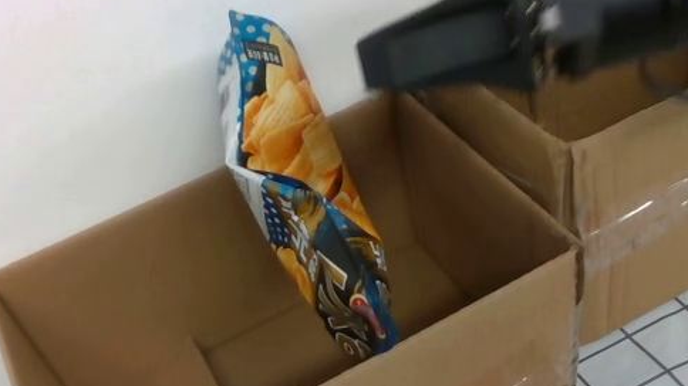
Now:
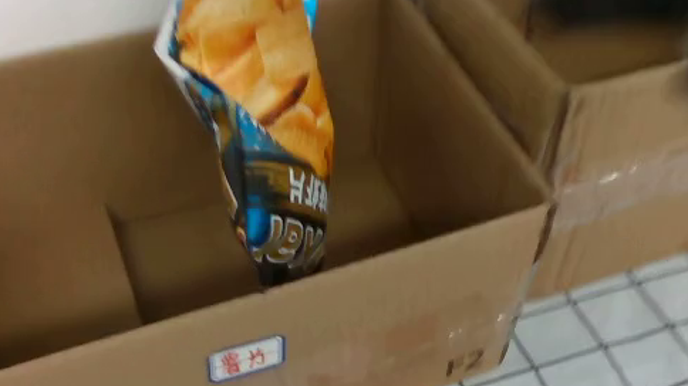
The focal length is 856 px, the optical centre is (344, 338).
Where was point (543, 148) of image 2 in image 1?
[561, 201]
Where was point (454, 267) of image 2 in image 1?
[503, 322]
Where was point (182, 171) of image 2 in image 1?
[252, 292]
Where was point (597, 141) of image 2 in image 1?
[608, 187]
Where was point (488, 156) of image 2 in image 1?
[514, 221]
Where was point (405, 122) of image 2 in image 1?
[438, 208]
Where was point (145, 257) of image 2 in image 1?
[234, 374]
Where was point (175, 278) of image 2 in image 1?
out of view
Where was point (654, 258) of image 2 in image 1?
out of view
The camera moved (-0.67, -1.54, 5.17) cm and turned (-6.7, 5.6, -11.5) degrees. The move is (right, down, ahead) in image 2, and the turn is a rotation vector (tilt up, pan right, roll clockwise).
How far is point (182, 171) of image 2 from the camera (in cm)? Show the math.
Same point in image 1: (252, 292)
Lens distortion: small
With the camera's turn undone = (252, 292) rotated by (6.7, -5.6, 11.5) degrees = (186, 163)
Parallax in y = 163 - 171 = -8 px, too small to triangulate
Estimated depth ≈ 57.6 cm
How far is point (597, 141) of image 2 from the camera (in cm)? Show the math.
Same point in image 1: (608, 187)
Lens distortion: small
With the camera's turn undone = (608, 187) rotated by (6.7, -5.6, 11.5) degrees = (559, 135)
Parallax in x = 559 - 597 = -38 px
Pixels from centre = 559 - 344 = 215 px
Depth = (focal length * move right - pixels from centre * move ahead) / parallax = (856 * (-0.67) - 215 * 5.17) / (-38) = (-573.52 - 1111.55) / (-38) = -1685.07 / (-38) = 44.3 cm
